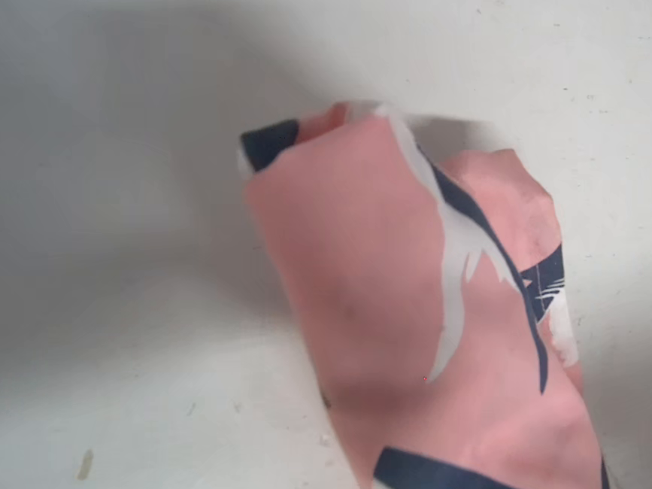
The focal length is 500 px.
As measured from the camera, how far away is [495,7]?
0.20m

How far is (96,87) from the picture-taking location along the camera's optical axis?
167mm

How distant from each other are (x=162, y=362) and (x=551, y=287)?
13.5 centimetres

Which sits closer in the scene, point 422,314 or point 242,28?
point 422,314

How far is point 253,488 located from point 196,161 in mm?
100

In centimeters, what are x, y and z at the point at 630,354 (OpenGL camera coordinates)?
(14.3, -4.9, -21.3)

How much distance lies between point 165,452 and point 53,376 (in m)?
0.04

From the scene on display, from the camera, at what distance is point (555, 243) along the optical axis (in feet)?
0.57

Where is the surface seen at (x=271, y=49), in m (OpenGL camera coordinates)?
(-0.016, 0.062, -0.180)

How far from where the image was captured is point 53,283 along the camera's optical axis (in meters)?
0.16

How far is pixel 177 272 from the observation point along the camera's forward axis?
0.17 meters

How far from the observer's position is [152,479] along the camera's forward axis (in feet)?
0.54

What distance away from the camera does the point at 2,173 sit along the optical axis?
160 millimetres

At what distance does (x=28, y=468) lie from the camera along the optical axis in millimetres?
157

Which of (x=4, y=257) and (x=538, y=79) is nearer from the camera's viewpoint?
(x=4, y=257)

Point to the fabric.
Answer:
[414, 304]

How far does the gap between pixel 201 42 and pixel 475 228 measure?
105 millimetres

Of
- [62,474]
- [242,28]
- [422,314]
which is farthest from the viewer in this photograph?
[242,28]
